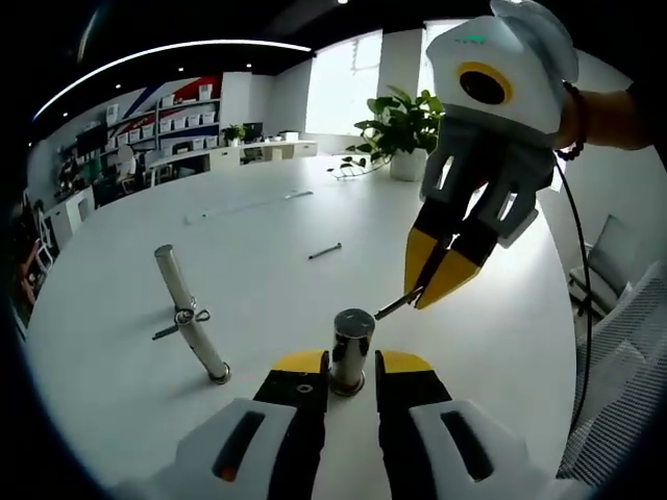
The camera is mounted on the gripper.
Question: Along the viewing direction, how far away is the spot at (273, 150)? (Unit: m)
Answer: Around 3.228 m

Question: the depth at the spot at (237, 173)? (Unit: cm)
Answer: Around 70.4 cm

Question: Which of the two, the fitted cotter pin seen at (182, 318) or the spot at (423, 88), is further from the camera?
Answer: The spot at (423, 88)

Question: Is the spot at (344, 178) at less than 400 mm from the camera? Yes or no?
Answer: No

